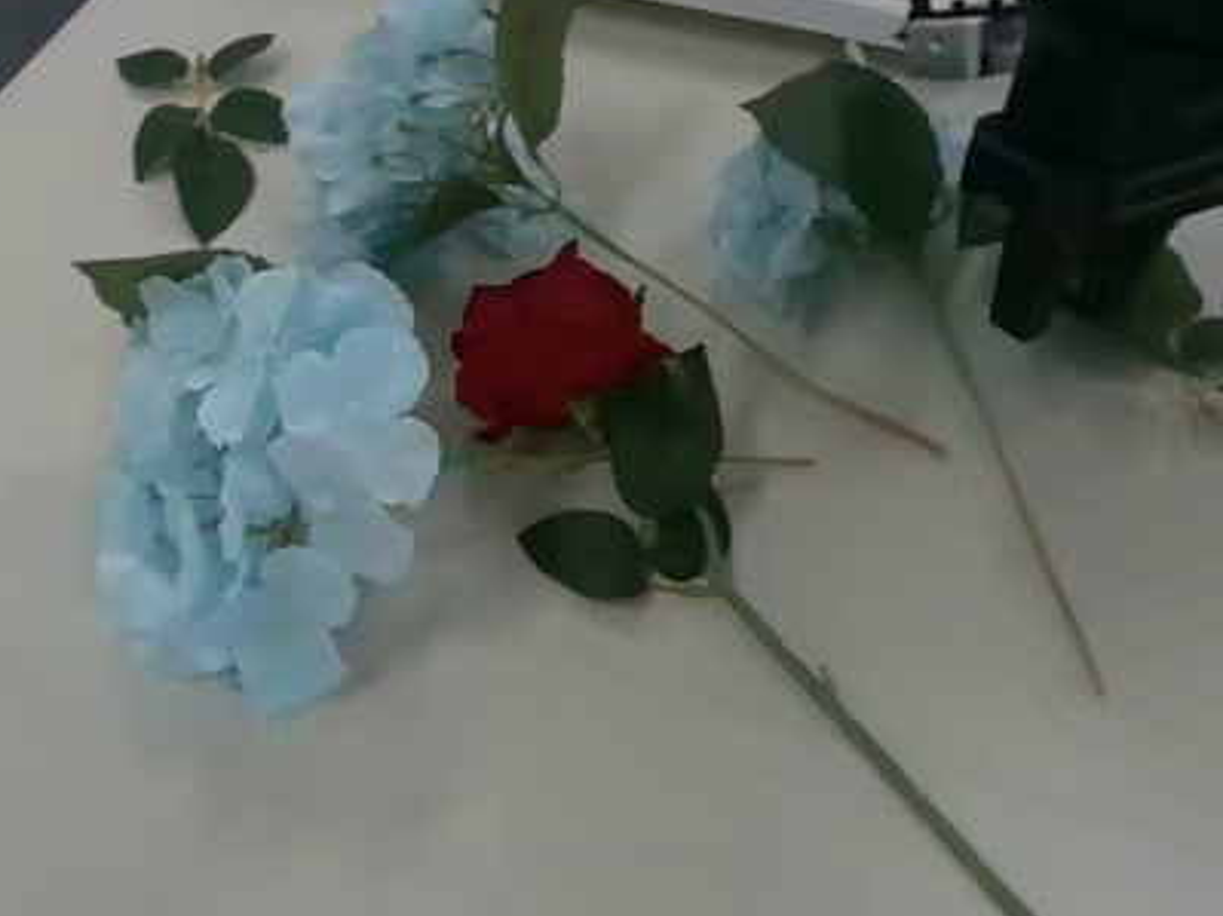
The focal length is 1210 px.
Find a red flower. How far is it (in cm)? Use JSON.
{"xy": [531, 350], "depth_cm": 46.8}
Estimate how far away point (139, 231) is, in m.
0.589
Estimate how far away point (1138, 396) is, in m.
0.531
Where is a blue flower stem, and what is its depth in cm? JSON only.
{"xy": [887, 424], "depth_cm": 52.1}
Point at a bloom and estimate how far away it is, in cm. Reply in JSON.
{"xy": [203, 519], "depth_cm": 41.9}
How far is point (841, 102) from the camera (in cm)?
51.2
